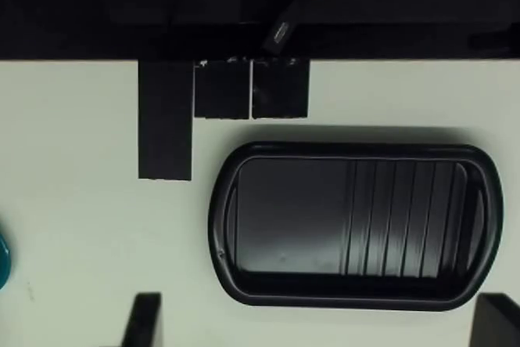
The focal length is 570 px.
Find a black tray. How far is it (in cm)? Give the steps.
Location: (356, 225)
Edges: (209, 224), (500, 228)
Apparent size = √((500 - 209)² + (228 - 224)²) = 291 px
Physical size ≈ 26.1 cm
Distance = focal length × physical size / apparent size = 570 × 26.1 / 291 = 51.1 cm
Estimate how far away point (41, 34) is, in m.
1.258
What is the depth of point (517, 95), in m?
0.499
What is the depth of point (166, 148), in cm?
53.1
